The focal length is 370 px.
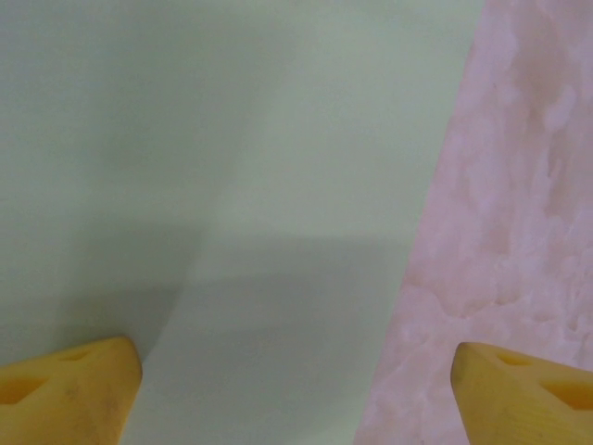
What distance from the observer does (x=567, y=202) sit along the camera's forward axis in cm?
18.0

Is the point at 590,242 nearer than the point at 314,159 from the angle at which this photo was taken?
No

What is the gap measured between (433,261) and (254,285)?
0.07 m

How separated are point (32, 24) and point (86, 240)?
0.150 ft

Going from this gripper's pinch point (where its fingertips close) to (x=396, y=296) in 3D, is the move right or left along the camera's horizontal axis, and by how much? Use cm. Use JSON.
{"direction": "right", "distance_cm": 3.8}

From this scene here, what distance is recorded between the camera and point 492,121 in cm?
14.3

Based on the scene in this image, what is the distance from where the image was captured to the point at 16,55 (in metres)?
0.07

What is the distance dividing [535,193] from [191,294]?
158 millimetres

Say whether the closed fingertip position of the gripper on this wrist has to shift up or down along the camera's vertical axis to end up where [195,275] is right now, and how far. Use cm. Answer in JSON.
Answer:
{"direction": "up", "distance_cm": 2.1}

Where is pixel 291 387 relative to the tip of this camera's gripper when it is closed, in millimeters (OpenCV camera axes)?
(0, 19, 25)

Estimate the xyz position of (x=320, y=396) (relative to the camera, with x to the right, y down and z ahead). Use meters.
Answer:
(0.010, 0.059, 0.126)

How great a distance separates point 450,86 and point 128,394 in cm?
14.0

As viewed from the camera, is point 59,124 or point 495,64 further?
point 495,64

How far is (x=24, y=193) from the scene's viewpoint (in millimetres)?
77

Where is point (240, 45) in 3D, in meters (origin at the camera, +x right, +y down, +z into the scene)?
(-0.013, -0.046, 0.092)

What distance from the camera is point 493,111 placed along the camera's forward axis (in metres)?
0.14

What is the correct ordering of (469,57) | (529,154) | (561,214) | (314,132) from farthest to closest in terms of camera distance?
(561,214), (529,154), (469,57), (314,132)

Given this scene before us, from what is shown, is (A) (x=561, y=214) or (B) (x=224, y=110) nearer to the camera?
(B) (x=224, y=110)

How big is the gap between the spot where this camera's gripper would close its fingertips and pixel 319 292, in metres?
0.03

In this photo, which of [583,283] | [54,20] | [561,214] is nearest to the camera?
[54,20]

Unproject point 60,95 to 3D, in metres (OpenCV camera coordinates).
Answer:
(-0.049, -0.028, 0.077)

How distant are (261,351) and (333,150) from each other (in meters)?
0.07

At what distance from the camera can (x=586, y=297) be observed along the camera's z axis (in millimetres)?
207

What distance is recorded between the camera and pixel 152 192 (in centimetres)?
8.9

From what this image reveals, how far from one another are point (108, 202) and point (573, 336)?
25.0 centimetres

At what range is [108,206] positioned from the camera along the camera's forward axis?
85mm

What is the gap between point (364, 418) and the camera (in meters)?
0.14
